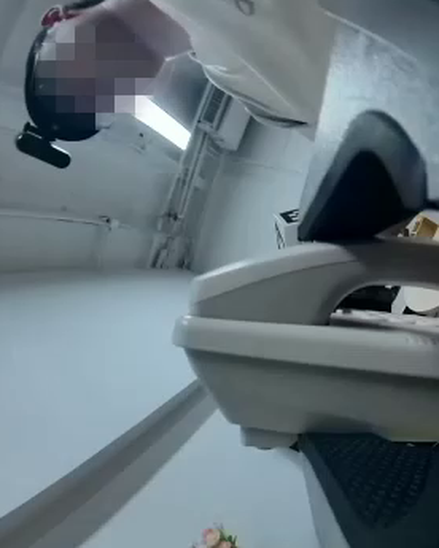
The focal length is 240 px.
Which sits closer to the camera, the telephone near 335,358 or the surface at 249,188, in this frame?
the telephone near 335,358
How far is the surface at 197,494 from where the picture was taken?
approx. 2.2 feet
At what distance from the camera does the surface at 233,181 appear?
approx. 10.8 feet
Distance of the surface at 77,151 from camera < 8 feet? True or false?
true
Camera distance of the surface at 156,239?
approx. 9.2 feet
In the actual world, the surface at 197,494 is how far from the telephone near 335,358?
approx. 3.2 feet
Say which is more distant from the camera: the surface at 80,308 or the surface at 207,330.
the surface at 80,308
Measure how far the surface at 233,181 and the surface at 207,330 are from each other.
approx. 11.4 feet
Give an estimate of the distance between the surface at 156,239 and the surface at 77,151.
approx. 4.3 feet
